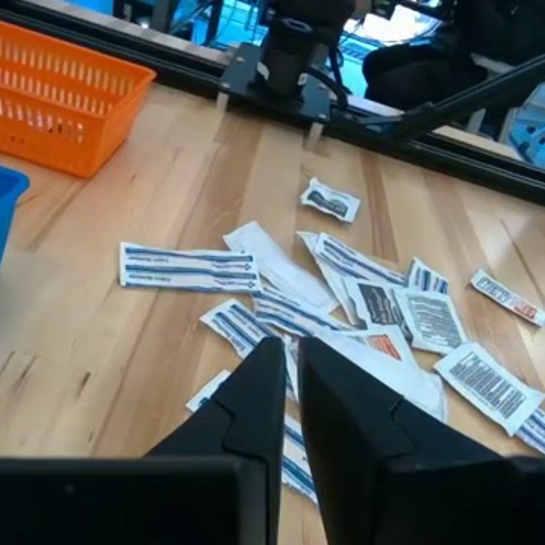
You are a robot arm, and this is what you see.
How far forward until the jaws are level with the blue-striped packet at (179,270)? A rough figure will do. About 20 centimeters, forward only.
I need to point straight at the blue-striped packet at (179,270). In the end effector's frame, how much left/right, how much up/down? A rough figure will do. It's 5 centimeters to the left and 5 centimeters down in the gripper's frame.
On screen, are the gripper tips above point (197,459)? Yes.
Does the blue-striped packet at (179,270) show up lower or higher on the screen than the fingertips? The blue-striped packet at (179,270) is higher in the 2D image.
